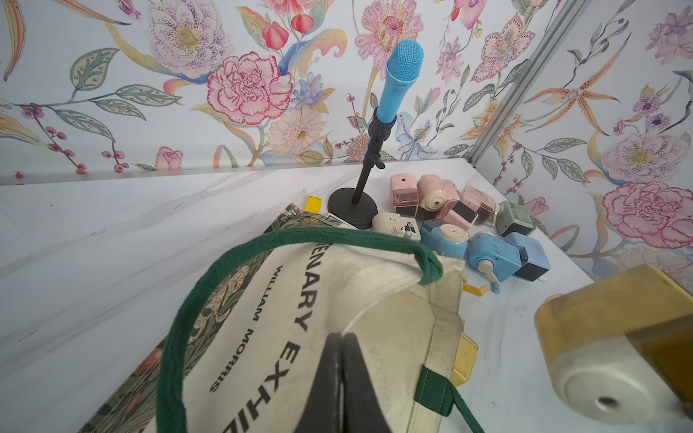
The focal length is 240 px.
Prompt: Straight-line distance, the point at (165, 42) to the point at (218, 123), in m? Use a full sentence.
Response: The segment joining the point at (165, 42) and the point at (218, 123) has a length of 0.138 m.

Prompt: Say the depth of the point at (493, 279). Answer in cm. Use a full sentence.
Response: Looking through the camera, the point at (493, 279) is about 48.1 cm away.

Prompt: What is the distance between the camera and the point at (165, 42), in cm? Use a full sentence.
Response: The range from the camera to the point at (165, 42) is 37.5 cm.

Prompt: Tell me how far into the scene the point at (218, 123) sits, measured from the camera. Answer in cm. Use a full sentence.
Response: The point at (218, 123) appears at a camera distance of 48.3 cm.

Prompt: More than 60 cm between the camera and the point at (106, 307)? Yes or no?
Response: No.

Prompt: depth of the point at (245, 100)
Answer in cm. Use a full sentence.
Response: The estimated depth of the point at (245, 100) from the camera is 47.3 cm.

